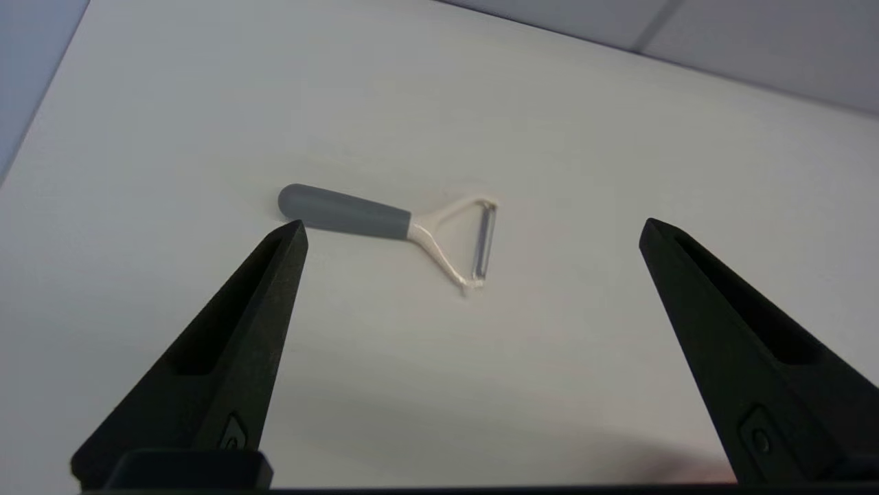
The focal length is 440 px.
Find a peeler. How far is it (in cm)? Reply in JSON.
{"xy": [337, 212], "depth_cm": 28.5}
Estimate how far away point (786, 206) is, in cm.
34.1
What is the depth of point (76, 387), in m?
0.265
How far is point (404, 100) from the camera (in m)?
0.328
